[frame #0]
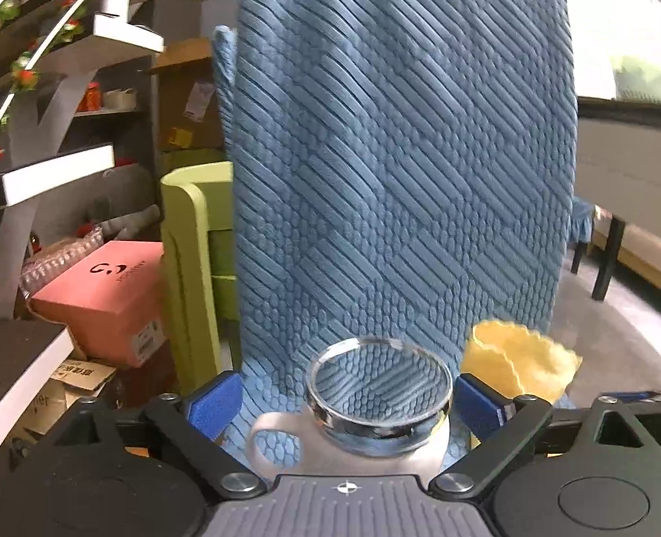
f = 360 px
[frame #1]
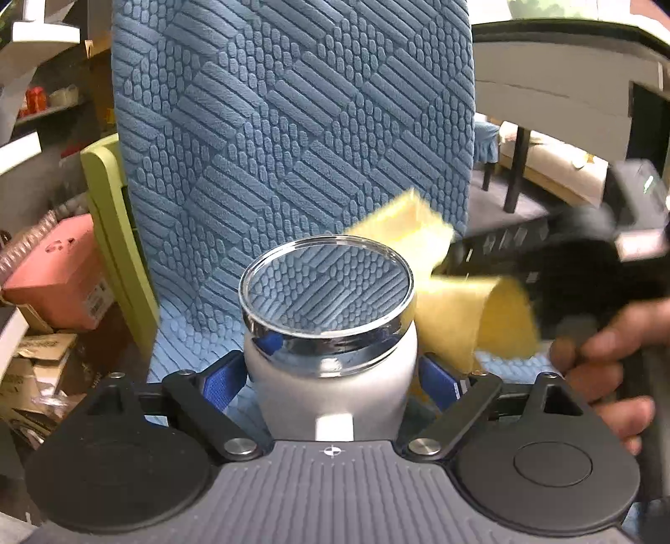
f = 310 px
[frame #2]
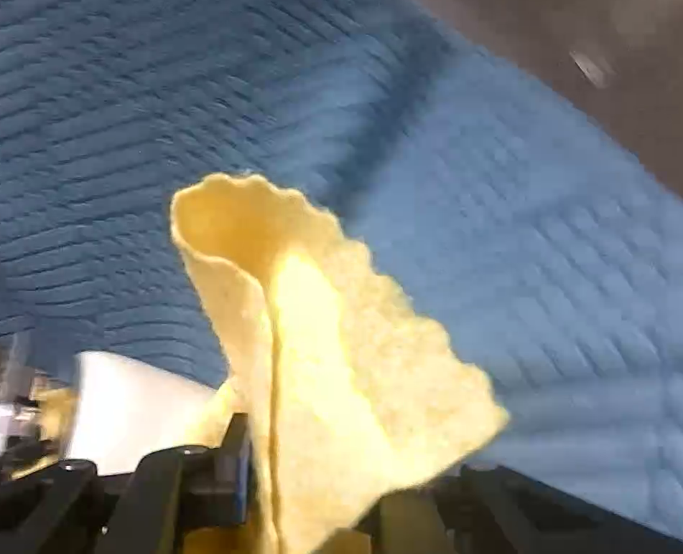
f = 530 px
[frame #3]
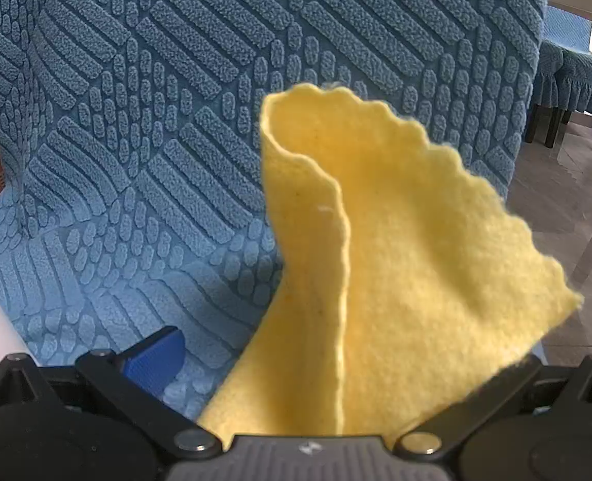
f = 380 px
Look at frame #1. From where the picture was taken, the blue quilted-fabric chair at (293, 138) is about 245 mm away.
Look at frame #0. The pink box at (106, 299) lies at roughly 565 mm from the camera.
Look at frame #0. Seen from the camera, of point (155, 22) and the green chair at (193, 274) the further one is point (155, 22).
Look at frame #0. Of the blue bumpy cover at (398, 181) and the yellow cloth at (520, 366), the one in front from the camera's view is the yellow cloth.
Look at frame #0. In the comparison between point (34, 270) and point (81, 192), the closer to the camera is point (34, 270).
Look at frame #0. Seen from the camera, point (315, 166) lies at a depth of 304 mm.
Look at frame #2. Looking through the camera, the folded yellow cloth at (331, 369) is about 101 mm away.
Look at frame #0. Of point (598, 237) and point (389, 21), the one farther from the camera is point (598, 237).
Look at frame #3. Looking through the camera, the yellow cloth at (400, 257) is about 80 mm away.
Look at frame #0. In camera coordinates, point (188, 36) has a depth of 1304 mm.
